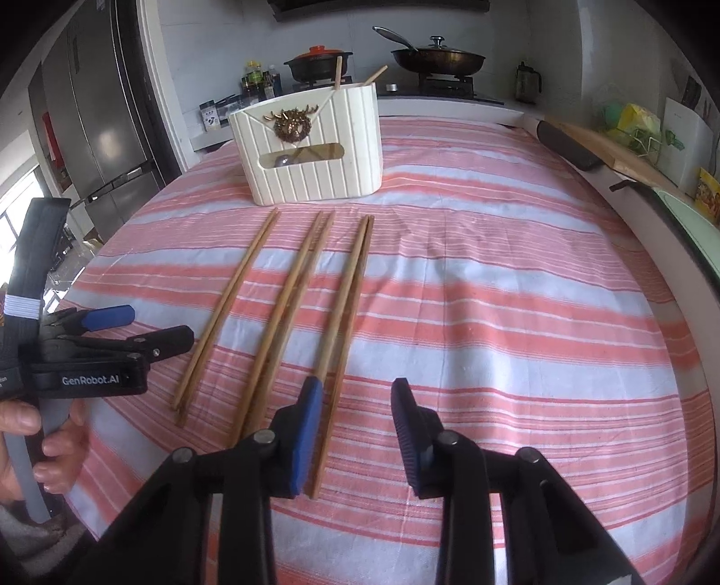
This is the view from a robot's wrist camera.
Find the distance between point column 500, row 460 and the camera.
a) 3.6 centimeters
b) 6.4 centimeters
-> b) 6.4 centimeters
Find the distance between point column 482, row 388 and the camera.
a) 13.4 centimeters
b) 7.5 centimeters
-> a) 13.4 centimeters
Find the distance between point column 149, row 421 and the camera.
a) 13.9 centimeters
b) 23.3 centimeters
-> a) 13.9 centimeters
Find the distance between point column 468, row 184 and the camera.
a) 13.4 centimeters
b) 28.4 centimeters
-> b) 28.4 centimeters
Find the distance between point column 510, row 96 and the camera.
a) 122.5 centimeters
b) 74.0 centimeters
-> b) 74.0 centimeters
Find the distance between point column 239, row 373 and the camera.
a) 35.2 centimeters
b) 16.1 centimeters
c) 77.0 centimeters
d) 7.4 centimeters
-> b) 16.1 centimeters
